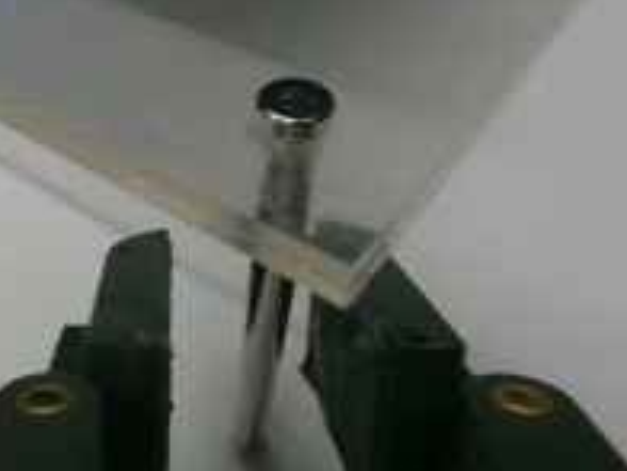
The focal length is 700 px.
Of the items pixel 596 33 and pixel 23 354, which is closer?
pixel 23 354

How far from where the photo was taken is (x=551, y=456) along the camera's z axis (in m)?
0.066

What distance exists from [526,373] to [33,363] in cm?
8.8

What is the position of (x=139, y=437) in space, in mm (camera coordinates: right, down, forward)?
(-18, 21, 69)

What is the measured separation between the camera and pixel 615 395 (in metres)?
0.126

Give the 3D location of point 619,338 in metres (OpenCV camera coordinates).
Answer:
(0.052, 0.018, 0.132)

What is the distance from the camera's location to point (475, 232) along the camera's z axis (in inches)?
5.69

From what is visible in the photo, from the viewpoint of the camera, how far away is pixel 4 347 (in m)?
0.126

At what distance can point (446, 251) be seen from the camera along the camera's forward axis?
0.142 metres

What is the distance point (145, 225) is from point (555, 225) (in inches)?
3.21

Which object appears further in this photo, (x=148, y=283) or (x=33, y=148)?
(x=33, y=148)

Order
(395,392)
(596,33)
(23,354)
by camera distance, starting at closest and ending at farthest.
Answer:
(395,392) < (23,354) < (596,33)

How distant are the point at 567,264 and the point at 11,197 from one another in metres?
0.115

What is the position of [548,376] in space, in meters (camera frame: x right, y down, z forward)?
(0.039, 0.024, 0.127)

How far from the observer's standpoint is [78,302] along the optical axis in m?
0.133

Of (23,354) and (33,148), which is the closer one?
(23,354)

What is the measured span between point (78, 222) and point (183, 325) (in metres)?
0.036

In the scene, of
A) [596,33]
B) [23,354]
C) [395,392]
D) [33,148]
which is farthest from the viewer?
[596,33]

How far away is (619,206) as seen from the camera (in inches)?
5.86

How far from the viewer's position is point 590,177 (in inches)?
6.03

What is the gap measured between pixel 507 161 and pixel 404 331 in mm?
90

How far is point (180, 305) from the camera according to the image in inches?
5.23
